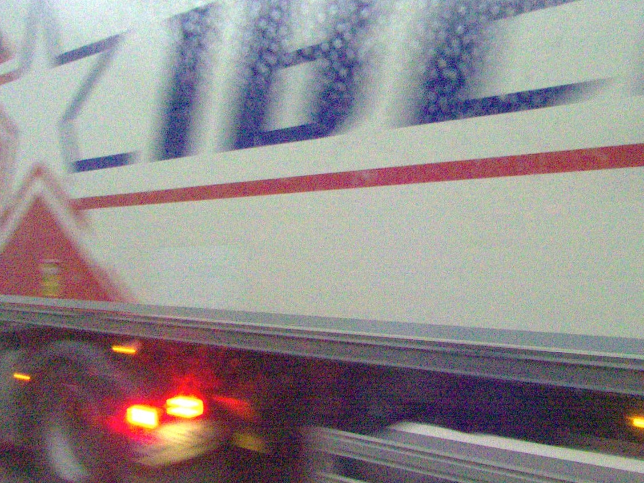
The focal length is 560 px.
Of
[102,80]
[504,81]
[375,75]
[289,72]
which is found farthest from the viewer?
[102,80]

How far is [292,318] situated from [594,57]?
1556mm

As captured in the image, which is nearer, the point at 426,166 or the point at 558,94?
the point at 558,94

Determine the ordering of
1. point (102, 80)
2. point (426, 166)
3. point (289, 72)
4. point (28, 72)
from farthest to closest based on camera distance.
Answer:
1. point (28, 72)
2. point (102, 80)
3. point (289, 72)
4. point (426, 166)

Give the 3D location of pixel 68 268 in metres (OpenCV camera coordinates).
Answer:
(-1.54, 0.16, 3.78)

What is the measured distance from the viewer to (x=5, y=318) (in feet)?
14.0

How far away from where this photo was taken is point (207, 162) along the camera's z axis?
2977 mm

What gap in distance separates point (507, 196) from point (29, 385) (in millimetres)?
3537

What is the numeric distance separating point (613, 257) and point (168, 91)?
241cm

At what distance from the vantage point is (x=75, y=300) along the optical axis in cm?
368

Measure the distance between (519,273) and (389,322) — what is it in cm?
54

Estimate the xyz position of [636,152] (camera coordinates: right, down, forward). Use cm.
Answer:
(102, -28, 169)

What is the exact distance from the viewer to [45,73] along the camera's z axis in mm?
4035

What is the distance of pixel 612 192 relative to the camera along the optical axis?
5.66ft

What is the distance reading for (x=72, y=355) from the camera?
404 centimetres

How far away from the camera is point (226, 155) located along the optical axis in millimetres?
2893

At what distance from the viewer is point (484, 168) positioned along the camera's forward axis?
201cm

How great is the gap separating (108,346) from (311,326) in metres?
2.39

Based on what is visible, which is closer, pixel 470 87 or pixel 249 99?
pixel 470 87

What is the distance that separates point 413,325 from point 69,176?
2594 millimetres

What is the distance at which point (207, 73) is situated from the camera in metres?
2.99

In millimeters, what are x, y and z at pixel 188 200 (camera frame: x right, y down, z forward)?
(-668, -203, 3057)

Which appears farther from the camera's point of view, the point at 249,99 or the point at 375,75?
the point at 249,99
